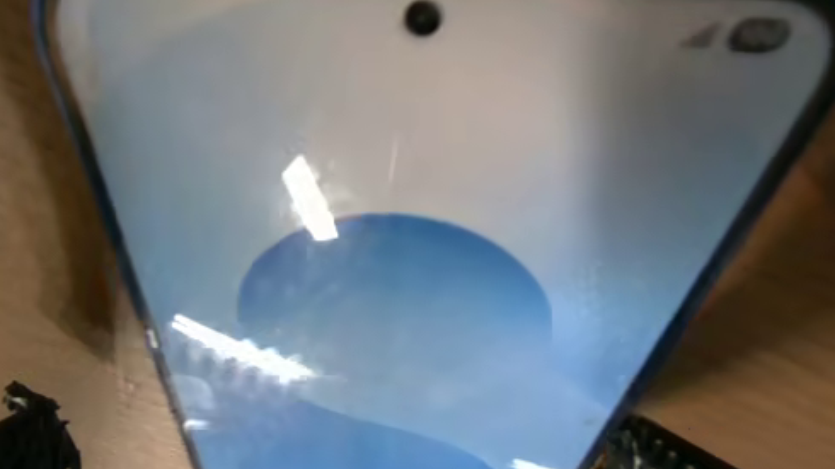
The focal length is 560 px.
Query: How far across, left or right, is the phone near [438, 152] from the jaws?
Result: right 1.2 cm
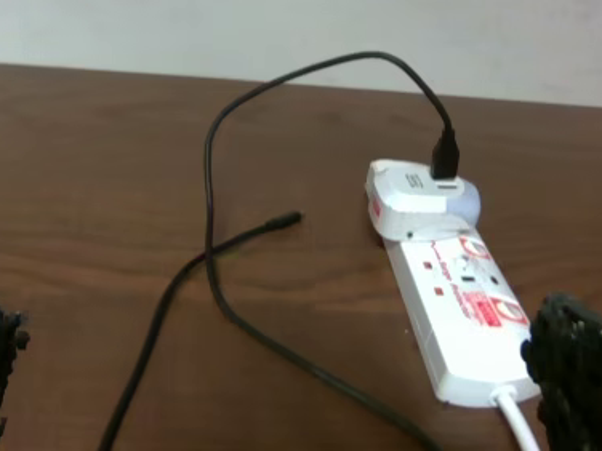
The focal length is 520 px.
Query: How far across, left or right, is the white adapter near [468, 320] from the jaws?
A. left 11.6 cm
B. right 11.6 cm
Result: B
